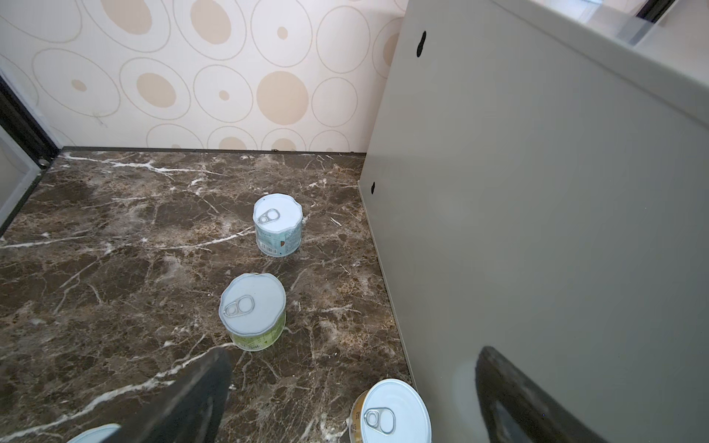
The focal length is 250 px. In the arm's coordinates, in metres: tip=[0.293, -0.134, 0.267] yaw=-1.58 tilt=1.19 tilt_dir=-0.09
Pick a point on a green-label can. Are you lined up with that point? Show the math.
Green-label can: pixel (253, 311)
Going straight down, the gripper lands at: (304, 426)
Gap right in the picture ~ -0.074 m
Gap up in the picture ~ 0.097 m
Picture right, in the arm's axes = (cos(yaw), sin(yaw)) = (cos(-1.58), sin(-1.58)) = (-0.009, -1.000)
Picture up, in the arm's axes = (-sin(yaw), cos(yaw)) = (1.000, -0.009)
Move = gap right * picture right + gap up * picture up = -0.074 * (-0.009, -1.000) + 0.097 * (1.000, -0.009) = (0.098, 0.073) m
Target = tip + move = (0.293, -0.134) + (0.098, 0.073) = (0.391, -0.061) m
Distance to move = sqrt(0.098**2 + 0.073**2) = 0.122 m
Lined up (within 0.02 m)? 0.122 >= 0.02, so no
